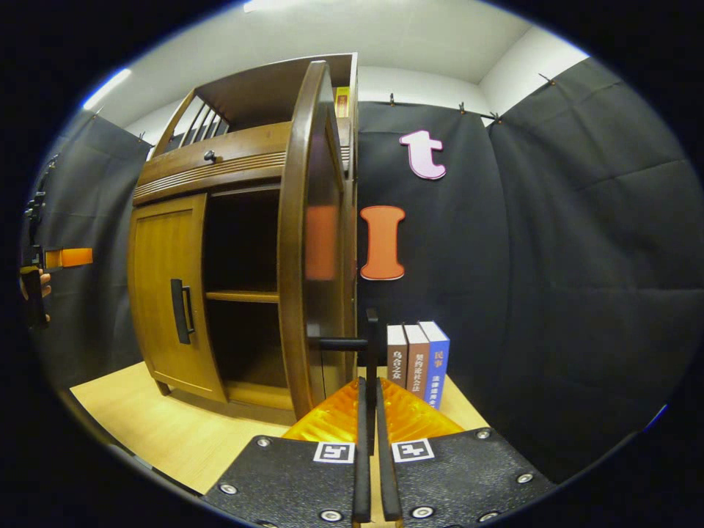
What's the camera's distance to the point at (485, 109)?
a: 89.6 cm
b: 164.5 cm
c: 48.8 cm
a

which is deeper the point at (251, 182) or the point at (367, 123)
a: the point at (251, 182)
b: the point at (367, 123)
b

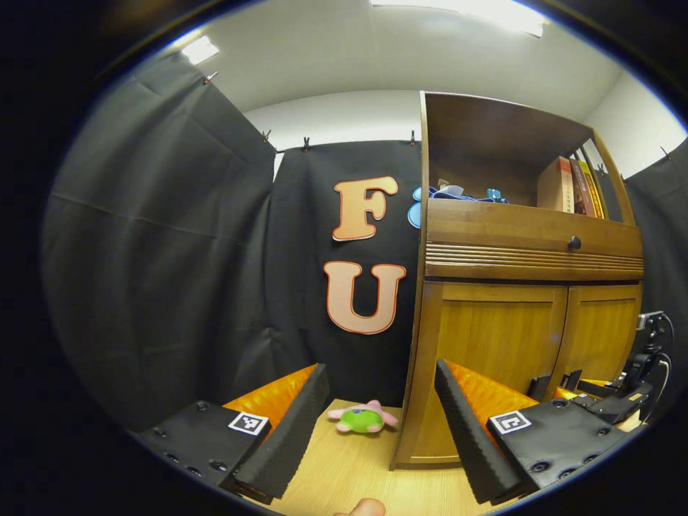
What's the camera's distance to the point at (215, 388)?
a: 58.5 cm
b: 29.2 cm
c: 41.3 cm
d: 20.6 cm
a

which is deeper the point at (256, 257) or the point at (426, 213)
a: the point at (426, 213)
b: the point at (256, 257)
b

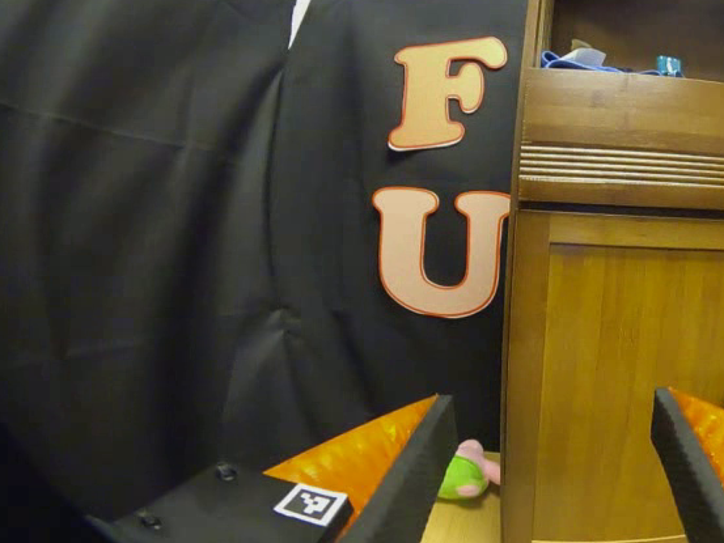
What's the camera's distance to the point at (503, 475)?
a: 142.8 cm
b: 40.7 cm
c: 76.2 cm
b

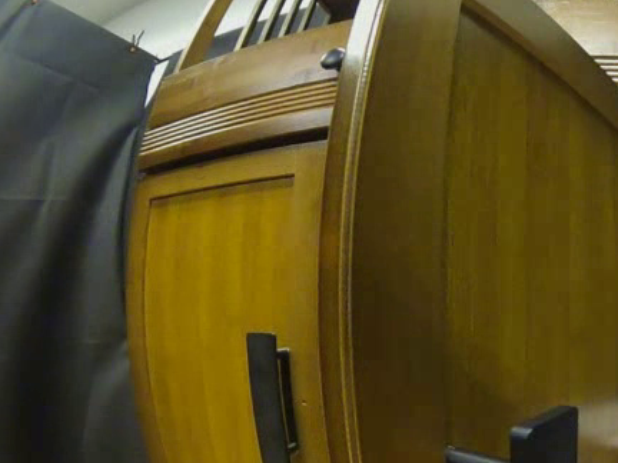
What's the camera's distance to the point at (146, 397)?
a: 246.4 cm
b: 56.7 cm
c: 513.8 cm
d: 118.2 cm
b

